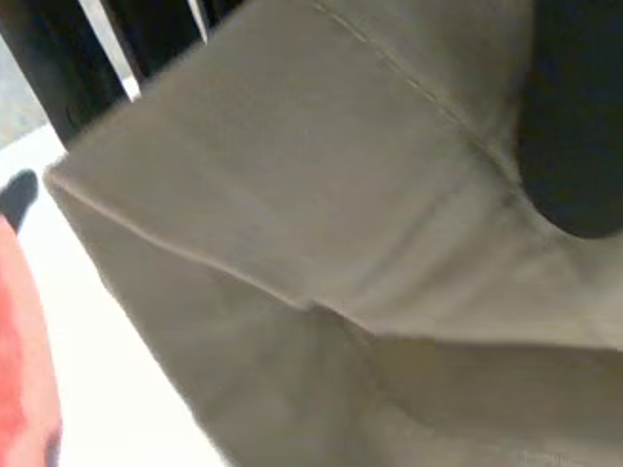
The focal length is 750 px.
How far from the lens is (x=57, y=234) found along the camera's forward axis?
0.449 metres

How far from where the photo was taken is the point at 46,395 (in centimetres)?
31.4

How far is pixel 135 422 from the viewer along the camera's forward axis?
0.287 metres

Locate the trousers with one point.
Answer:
(333, 202)

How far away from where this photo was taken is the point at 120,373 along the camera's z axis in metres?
0.315

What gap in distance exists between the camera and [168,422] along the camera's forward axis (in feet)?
0.920

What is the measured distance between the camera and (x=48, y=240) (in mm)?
446

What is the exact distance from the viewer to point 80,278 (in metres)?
0.392
